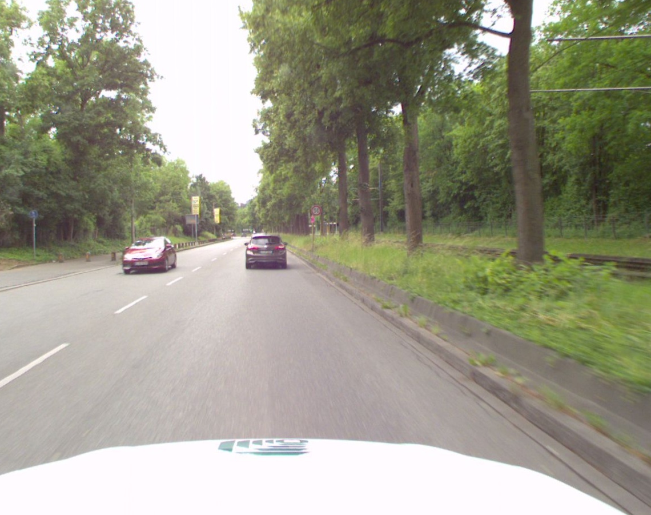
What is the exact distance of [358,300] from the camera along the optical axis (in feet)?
41.7

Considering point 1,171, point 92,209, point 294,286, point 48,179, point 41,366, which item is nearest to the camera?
point 41,366

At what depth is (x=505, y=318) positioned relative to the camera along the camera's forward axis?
7.29 meters

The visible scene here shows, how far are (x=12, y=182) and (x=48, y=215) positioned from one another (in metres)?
3.71

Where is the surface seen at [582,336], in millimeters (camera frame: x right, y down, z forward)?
(2530, 770, 6008)

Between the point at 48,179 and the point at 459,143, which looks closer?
the point at 48,179

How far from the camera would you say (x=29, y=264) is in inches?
1040

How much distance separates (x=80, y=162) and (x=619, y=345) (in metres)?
36.0

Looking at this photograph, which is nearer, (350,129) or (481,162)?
(350,129)

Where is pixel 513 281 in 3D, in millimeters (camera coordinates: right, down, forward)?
(3133, 386, 9996)

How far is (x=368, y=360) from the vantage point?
6.83m

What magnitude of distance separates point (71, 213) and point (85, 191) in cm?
576

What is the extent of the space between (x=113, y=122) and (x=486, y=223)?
105ft

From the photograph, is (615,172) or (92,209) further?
(92,209)

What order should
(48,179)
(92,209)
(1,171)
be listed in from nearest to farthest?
(1,171), (48,179), (92,209)

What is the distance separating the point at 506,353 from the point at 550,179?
1345 inches

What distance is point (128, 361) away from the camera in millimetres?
6462

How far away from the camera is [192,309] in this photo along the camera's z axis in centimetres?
1084

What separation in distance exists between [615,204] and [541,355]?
98.7 ft

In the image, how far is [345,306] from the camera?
11.6m

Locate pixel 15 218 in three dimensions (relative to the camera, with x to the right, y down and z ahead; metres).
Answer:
(-17.22, -2.08, 28.67)

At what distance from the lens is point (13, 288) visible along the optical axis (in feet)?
54.4

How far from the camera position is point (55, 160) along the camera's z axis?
99.2ft
